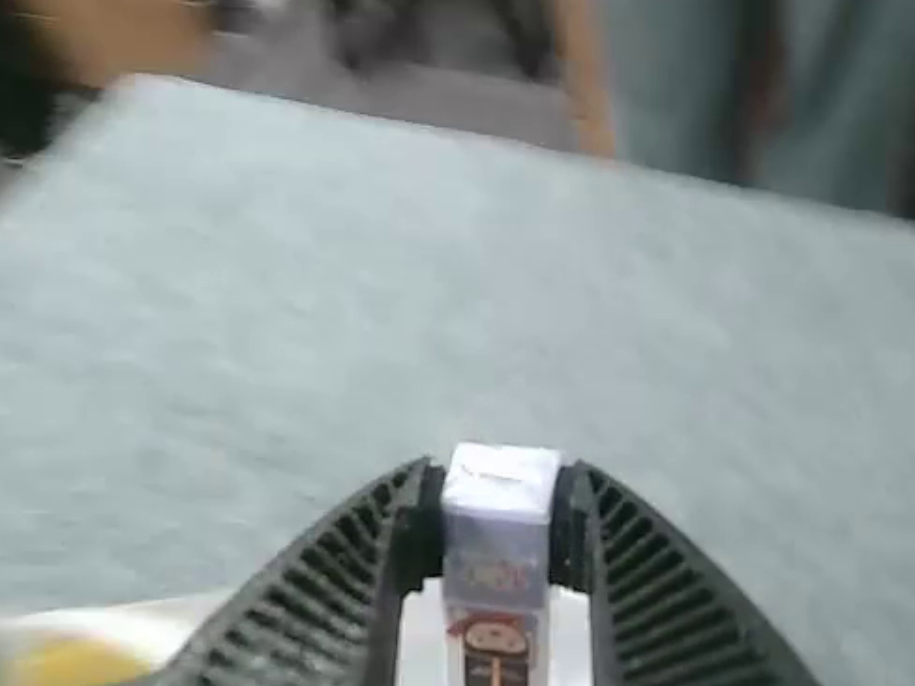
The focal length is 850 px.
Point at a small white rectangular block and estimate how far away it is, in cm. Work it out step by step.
Pixel: (501, 651)
Edges: (442, 617), (547, 621)
Size in the image = sqrt((547 - 442)**2 + (621 - 617)**2) = 105 px
Physical size ~ 1.7 cm
Depth = focal length * physical size / size in the image = 850 * 1.7 / 105 = 13.8 cm
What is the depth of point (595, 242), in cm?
52.3
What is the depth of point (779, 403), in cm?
43.5
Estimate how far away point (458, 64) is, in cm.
180.8
